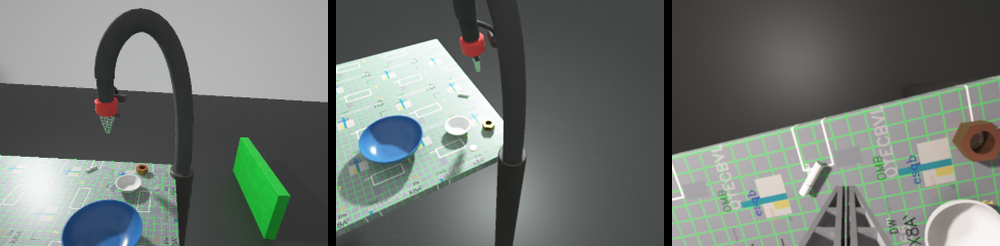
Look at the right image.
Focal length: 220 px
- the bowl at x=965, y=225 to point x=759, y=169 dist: 10 in.
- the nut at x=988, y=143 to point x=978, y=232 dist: 4 in.
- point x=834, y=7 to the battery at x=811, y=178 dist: 43 in.
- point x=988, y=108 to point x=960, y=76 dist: 40 in.
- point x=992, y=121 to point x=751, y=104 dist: 48 in.
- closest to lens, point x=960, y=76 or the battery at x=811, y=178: The battery at x=811, y=178.
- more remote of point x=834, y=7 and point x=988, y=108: Point x=834, y=7.
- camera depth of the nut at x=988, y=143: 9 in.
